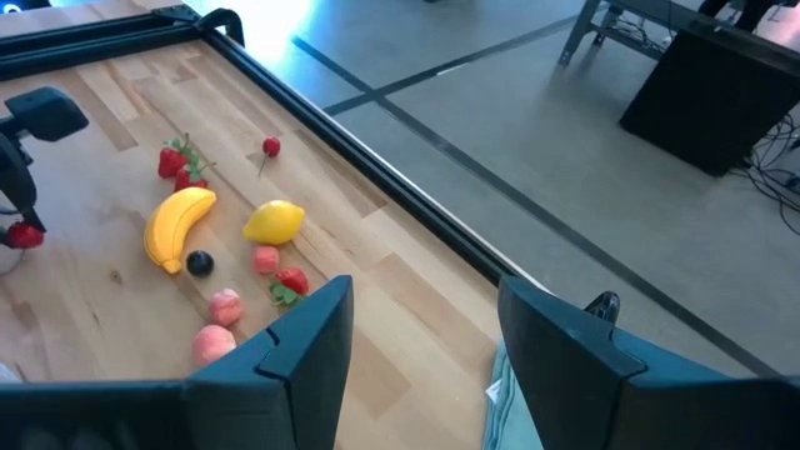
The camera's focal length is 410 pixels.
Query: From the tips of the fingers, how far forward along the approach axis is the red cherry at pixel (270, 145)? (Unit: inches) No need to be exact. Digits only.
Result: 16
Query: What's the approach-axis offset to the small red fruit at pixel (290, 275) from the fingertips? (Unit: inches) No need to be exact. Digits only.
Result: 9
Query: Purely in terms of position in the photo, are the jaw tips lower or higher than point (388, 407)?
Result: higher
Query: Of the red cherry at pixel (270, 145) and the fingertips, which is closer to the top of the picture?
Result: the red cherry at pixel (270, 145)
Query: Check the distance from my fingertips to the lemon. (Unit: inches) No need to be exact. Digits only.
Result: 12
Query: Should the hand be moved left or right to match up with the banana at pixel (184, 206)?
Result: left
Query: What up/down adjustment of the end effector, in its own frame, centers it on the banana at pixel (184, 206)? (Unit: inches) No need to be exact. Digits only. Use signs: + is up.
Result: -3
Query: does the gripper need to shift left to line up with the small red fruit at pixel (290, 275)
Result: yep
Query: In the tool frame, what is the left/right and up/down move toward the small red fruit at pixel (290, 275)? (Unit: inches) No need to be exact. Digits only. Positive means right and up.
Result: -4, -5
